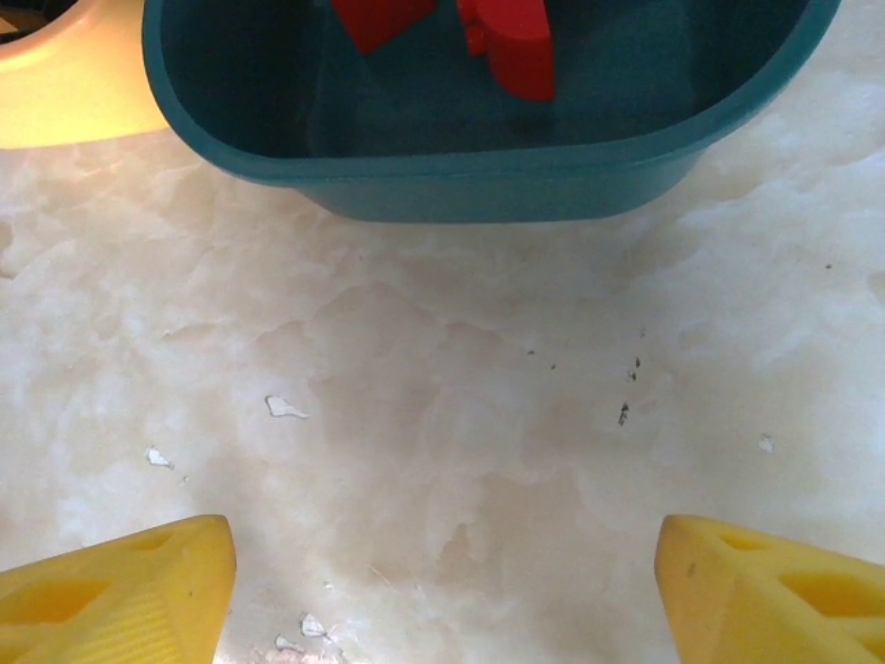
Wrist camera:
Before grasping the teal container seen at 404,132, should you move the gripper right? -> No.
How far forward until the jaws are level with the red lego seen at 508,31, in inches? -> 4.2 in forward.
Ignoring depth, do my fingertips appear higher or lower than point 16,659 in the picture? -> In the picture, the fingertips appear higher than point 16,659.
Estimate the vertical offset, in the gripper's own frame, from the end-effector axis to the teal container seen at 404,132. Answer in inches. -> The up/down offset of the teal container seen at 404,132 from the tool axis, in gripper coordinates, is 2.1 in up.
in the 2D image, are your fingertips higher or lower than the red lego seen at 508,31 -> In the 2D image, the fingertips appear lower than the red lego seen at 508,31.
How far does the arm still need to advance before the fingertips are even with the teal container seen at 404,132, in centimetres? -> Something like 13.5 cm.
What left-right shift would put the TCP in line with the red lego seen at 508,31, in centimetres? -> 1.9 cm right to line up with the red lego seen at 508,31.
